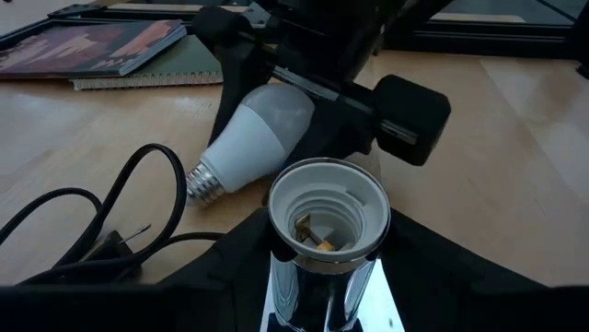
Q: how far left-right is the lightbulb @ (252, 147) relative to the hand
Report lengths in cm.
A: Left by 3.5 centimetres.
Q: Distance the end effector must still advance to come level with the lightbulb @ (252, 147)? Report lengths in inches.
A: 2.5 inches.
